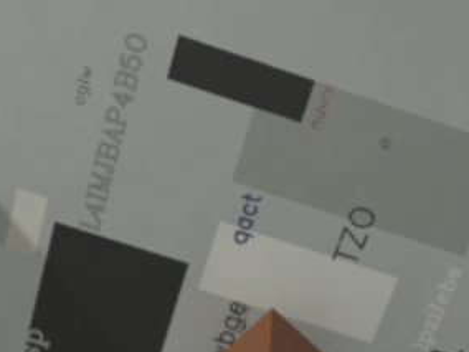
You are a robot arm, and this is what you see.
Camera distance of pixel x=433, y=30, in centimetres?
about 18.1 centimetres
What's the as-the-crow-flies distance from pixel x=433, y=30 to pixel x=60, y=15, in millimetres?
about 117 millimetres
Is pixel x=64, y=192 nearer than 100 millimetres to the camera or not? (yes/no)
no
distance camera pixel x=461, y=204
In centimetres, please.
about 19.3 centimetres
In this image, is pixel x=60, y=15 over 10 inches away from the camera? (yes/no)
no
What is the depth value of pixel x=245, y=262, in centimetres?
about 20.5 centimetres
